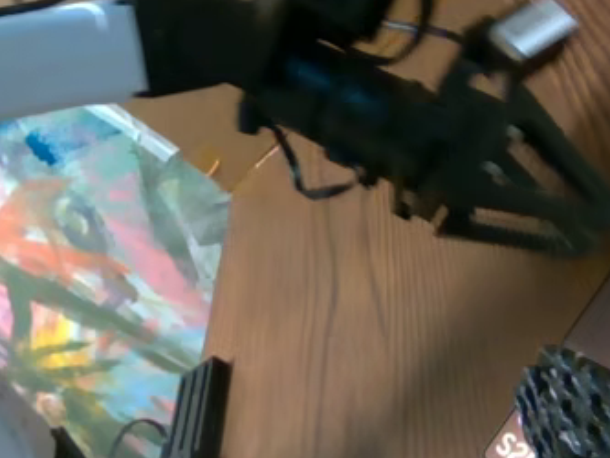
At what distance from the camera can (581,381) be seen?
0.087 meters

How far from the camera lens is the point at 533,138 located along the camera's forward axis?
0.312m

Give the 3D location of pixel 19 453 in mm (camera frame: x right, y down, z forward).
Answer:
(-192, 152, 383)

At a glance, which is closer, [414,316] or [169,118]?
[414,316]

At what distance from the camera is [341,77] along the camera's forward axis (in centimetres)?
32.6

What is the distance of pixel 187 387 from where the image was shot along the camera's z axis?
60.6 cm

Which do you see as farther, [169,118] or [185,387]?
[169,118]

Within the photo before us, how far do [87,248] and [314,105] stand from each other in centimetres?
81.6

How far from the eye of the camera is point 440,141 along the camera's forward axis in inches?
11.98

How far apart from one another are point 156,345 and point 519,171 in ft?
3.351

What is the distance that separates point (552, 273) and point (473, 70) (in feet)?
0.456

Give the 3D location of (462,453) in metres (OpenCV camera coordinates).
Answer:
(0.086, 0.125, 0.357)

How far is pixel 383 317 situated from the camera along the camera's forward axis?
473 millimetres

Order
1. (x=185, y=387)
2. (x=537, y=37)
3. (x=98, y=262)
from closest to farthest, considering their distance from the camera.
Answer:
(x=537, y=37) → (x=185, y=387) → (x=98, y=262)

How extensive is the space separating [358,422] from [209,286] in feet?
2.241

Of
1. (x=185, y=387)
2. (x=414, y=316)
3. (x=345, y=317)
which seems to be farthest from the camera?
(x=185, y=387)

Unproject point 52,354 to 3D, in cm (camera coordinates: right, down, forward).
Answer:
(-55.7, 27.9, 125.6)

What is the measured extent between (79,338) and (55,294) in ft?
0.446

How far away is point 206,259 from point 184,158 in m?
0.225

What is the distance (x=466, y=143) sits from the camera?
0.306 meters

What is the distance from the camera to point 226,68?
0.319 meters

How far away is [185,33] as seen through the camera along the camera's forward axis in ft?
0.988

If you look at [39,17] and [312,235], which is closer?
[39,17]
